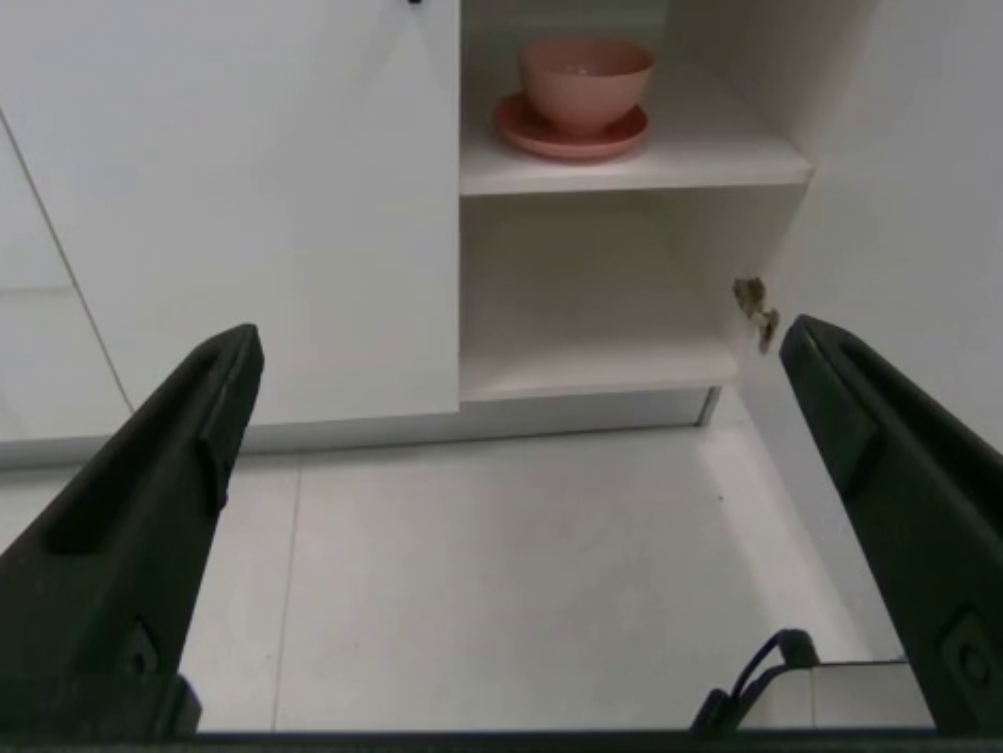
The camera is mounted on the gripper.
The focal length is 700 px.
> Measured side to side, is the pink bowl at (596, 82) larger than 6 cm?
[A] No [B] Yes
B
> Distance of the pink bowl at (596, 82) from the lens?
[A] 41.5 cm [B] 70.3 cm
B
